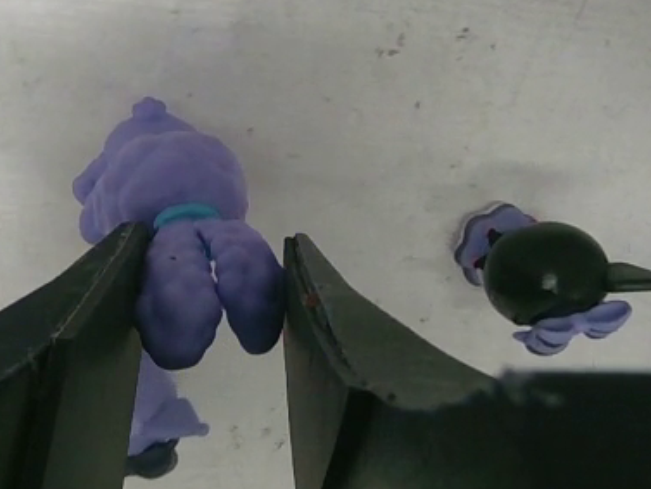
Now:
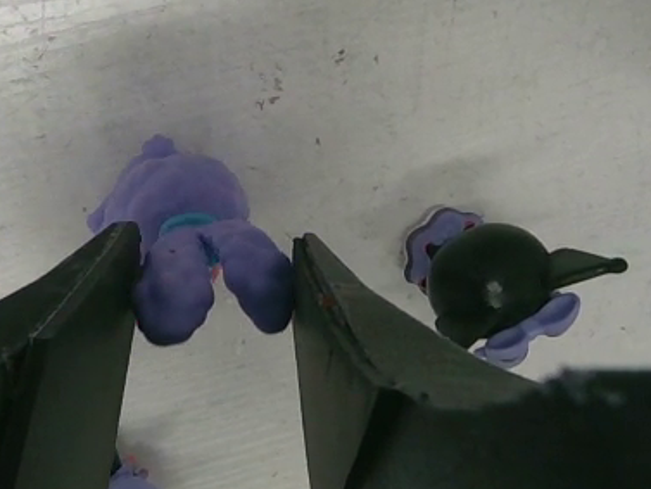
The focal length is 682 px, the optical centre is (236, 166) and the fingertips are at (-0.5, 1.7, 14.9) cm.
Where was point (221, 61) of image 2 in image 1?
[360, 0]
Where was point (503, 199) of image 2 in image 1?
[556, 216]
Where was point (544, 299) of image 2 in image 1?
[597, 300]
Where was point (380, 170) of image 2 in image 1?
[462, 151]
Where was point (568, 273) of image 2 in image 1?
[628, 281]
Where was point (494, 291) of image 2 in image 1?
[550, 282]
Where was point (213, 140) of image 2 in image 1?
[329, 71]
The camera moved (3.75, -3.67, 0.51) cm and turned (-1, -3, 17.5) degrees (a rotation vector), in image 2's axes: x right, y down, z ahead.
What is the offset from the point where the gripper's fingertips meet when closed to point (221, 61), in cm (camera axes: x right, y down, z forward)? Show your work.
In image 1: (360, 0)
Lens distortion: small
Without the rotation = (360, 0) rotated by (1, 3, -17.5) degrees = (339, -50)
Parallax in x = 339 - 221 = 118 px
Pixels from centre = 339 - 236 = 103 px
Depth = (focal length * move right - pixels from centre * move ahead) / parallax = (682 * 3.75 - 103 * 0.51) / 118 = (2557.5 - 52.53) / 118 = 2504.97 / 118 = 21.2 cm
Right of the camera = (x - centre x) * depth / focal length = (221 - 236) * 21.2 / 682 = -0.5 cm
Down from the camera = (y - centre y) * depth / focal length = (61 - 166) * 21.2 / 682 = -3.3 cm
From the fingertips = (right, down, depth) - fingertips = (-0.5, -3.3, 21.2) - (-0.5, 1.7, 14.9) = (0.0, -5.0, 6.3) cm
Would closing now pinch that exact spot? no
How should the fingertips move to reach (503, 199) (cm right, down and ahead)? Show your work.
In image 1: (556, 216)
Lens distortion: small
Without the rotation = (556, 216) rotated by (1, 3, -17.5) degrees = (599, 99)
Parallax in y = 99 - 199 = -100 px
Pixels from centre = 99 - 166 = -67 px
Depth = (focal length * move down - pixels from centre * move ahead) / parallax = (682 * (-3.67) - (-67) * 0.51) / (-100) = (-2502.94 - (-34.17)) / (-100) = -2468.77 / (-100) = 24.7 cm
Right of the camera = (x - centre x) * depth / focal length = (503 - 236) * 24.7 / 682 = 9.7 cm
Down from the camera = (y - centre y) * depth / focal length = (199 - 166) * 24.7 / 682 = 1.2 cm
From the fingertips = (right, down, depth) - fingertips = (9.7, 1.2, 24.7) - (-0.5, 1.7, 14.9) = (10.2, -0.5, 9.8) cm
Would closing now pinch that exact spot? no
